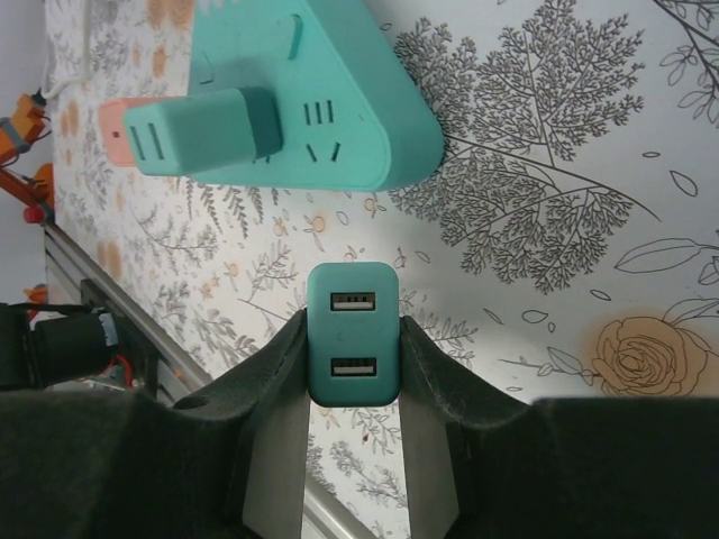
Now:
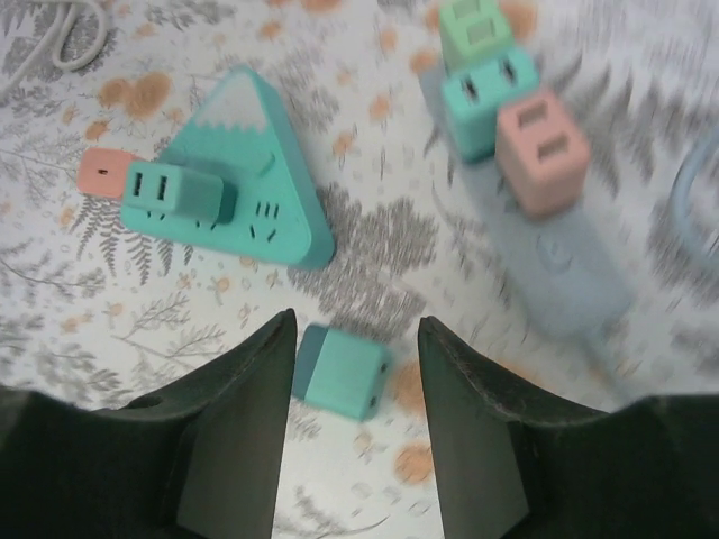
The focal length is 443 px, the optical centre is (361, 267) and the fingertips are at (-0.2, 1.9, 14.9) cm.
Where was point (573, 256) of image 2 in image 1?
out of view
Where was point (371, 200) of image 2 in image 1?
[489, 27]
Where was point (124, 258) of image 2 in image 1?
[222, 210]
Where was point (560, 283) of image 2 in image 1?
out of view
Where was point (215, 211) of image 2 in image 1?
[248, 143]
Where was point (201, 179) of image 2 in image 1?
[203, 104]
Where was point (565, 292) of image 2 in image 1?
out of view
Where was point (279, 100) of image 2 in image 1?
out of view
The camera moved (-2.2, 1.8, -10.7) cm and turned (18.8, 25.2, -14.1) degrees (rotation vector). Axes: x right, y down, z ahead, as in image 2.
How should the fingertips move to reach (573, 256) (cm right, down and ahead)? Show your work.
In image 1: out of view, so can't triangulate
Depth by eye ≈ 20.6 cm
Right of the camera = (x − centre x) × depth / focal length = (573 − 361) × 20.6 / 443 = 9.9 cm
Down from the camera = (y − centre y) × depth / focal length = (256 − 267) × 20.6 / 443 = -0.5 cm
Offset = (right, down, depth) − fingertips = (9.9, -0.5, 20.6) − (-0.2, 1.9, 14.9) = (10.1, -2.4, 5.7) cm
Between the fingers? no
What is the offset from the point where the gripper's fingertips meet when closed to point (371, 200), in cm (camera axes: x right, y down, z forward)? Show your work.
In image 1: (489, 27)
Lens distortion: small
Without the rotation = (489, 27) rotated by (-18.8, -25.2, 14.1) degrees = (318, 208)
Disparity in x = 318 − 371 = -53 px
Pixels from centre = 318 − 361 = -43 px
Depth = (focal length × move right − pixels from centre × move ahead) / disparity = (443 × (-2.2) − (-43) × (-10.7)) / (-53) = (-974.6 − 460.1) / (-53) = -1434.7 / (-53) = 27.1 cm
Right of the camera = (x − centre x) × depth / focal length = (371 − 361) × 27.1 / 443 = 0.6 cm
Down from the camera = (y − centre y) × depth / focal length = (200 − 267) × 27.1 / 443 = -4.1 cm
Offset = (right, down, depth) − fingertips = (0.6, -4.1, 27.1) − (-0.2, 1.9, 14.9) = (0.8, -6.0, 12.2) cm
Between the fingers? no
